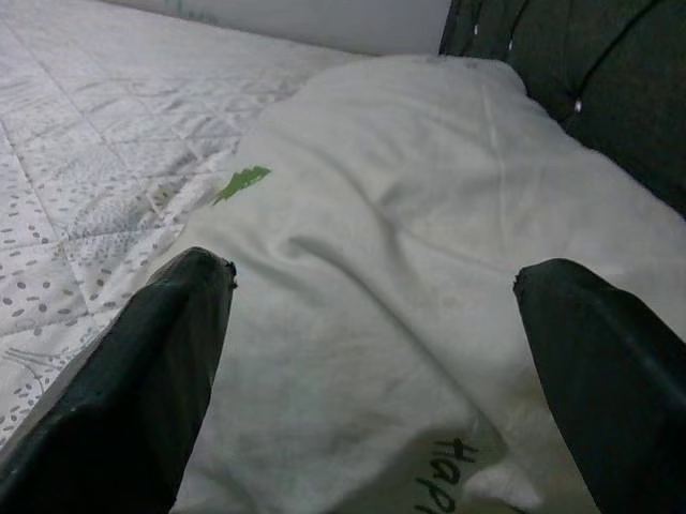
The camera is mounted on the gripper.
Point to a pillow. Answer in JSON.
=> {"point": [397, 278]}
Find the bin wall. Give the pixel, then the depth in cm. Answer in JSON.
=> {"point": null, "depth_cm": null}
